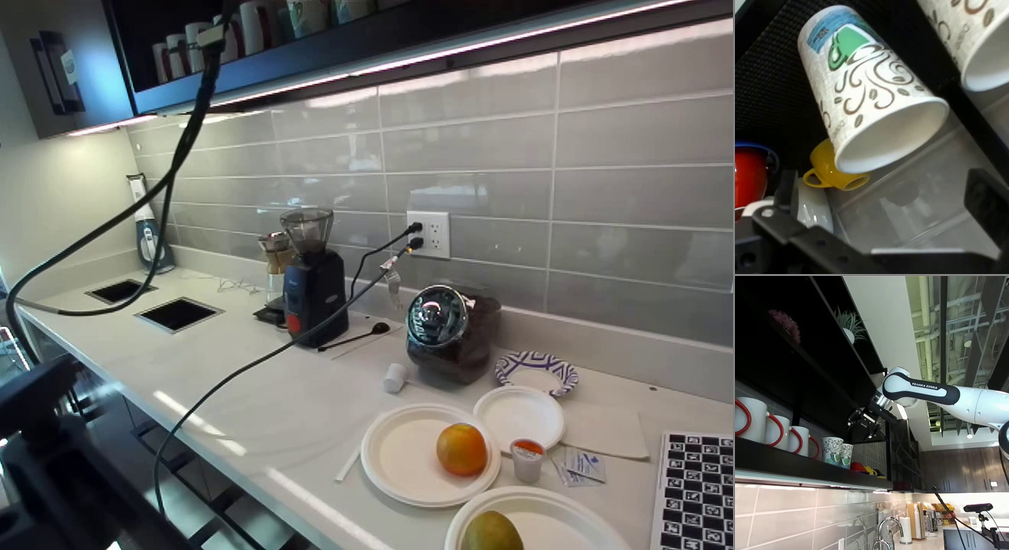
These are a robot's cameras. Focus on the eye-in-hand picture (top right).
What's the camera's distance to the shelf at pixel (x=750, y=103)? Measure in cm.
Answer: 28.6 cm.
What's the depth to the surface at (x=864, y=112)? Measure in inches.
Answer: 7.6 in.
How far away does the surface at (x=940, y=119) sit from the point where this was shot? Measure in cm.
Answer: 23.3 cm.
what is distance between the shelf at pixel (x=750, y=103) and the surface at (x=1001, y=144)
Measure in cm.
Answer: 30.6 cm.
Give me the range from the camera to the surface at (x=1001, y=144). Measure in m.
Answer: 0.417 m.
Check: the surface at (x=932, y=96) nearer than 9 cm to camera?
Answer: No.
